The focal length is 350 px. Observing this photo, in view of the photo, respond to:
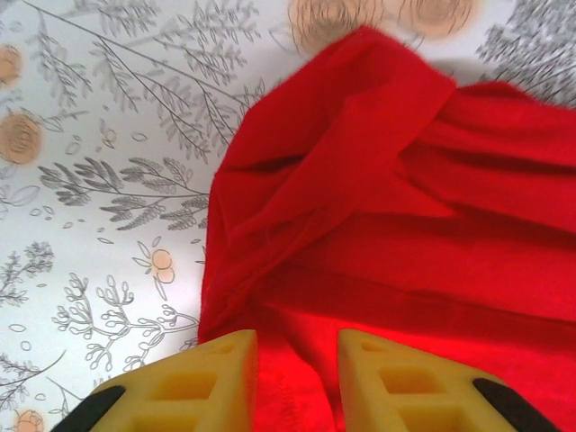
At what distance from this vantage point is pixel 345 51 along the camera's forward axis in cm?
12.6

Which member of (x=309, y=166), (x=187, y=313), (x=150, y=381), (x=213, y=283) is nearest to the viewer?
(x=150, y=381)

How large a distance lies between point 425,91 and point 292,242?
0.073 meters

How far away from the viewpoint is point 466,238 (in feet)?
0.453

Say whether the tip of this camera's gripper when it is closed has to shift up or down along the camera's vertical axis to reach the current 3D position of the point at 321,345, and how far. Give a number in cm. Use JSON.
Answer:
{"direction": "down", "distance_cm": 1.9}

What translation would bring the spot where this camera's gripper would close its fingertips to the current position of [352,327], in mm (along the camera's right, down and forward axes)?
(23, 11, 50)

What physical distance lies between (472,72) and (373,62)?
4.6 centimetres

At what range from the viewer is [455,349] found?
13.7 centimetres

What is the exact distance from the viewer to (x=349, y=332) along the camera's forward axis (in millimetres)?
86

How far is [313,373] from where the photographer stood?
14.9 cm

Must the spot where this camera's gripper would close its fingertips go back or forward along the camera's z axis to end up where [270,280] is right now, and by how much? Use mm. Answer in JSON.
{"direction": "forward", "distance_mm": 58}

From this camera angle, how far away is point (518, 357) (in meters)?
0.133

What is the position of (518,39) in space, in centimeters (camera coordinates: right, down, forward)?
(8.9, -6.9, 13.5)

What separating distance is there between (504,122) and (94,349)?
22.3 centimetres

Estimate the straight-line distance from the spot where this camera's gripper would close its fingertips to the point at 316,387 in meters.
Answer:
0.069

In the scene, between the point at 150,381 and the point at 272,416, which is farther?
the point at 272,416

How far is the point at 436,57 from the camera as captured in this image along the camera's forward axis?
14.2cm

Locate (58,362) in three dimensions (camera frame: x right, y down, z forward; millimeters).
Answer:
(-130, 81, 194)

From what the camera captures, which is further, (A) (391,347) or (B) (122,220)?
(B) (122,220)

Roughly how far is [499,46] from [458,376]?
0.131m

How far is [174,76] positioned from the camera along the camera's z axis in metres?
0.166

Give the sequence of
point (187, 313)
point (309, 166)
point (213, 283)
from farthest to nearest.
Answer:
point (187, 313) → point (213, 283) → point (309, 166)

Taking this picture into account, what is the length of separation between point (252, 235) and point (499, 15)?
0.427 ft

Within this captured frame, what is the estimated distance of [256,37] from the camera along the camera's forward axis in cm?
15.6

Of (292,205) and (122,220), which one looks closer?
(292,205)

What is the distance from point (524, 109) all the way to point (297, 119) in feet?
0.276

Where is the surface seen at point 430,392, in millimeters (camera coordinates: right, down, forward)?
(27, 34, 67)
